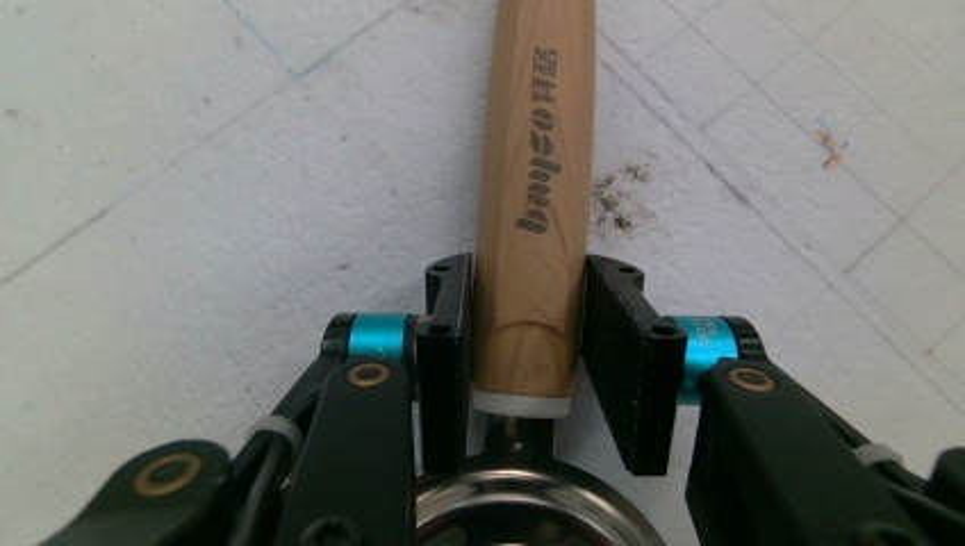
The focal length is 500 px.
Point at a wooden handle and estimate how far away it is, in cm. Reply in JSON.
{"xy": [533, 196], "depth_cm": 8.8}
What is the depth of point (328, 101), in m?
0.128
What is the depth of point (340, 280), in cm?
11.7
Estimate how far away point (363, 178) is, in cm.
12.3
